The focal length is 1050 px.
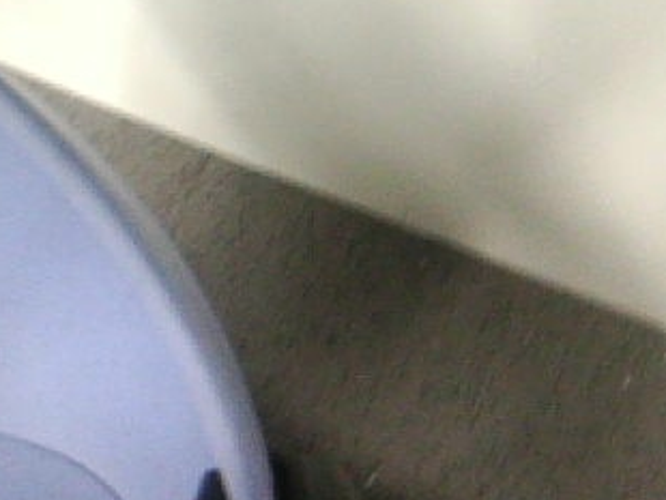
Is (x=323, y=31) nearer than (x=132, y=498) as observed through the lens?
No

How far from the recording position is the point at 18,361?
0.466 feet

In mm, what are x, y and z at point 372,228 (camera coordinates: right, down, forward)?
(15, -8, 413)

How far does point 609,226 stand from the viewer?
0.364m

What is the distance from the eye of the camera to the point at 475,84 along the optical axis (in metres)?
0.342

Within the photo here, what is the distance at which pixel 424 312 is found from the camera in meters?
0.387

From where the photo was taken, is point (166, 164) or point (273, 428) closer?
point (273, 428)

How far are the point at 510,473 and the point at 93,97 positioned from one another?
23.6cm

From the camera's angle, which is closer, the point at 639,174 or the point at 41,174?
the point at 41,174

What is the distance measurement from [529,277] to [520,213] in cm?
2.6

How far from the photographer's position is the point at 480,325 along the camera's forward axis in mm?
381

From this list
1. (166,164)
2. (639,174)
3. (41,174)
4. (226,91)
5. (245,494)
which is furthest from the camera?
(166,164)

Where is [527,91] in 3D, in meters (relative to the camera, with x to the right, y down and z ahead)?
(0.060, -0.050, 0.333)

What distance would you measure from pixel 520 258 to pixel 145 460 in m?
0.277

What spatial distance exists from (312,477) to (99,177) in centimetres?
4.2

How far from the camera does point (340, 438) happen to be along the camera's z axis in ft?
1.178

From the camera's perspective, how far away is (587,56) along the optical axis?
1.023ft

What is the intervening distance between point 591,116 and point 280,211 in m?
0.140

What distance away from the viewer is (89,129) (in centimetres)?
46.4

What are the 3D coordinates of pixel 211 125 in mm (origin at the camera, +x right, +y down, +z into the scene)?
(-50, -51, 426)

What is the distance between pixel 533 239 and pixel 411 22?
9.9 centimetres

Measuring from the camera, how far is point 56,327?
0.452 ft

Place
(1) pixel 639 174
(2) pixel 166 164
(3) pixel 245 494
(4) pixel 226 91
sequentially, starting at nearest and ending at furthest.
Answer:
(3) pixel 245 494
(1) pixel 639 174
(4) pixel 226 91
(2) pixel 166 164
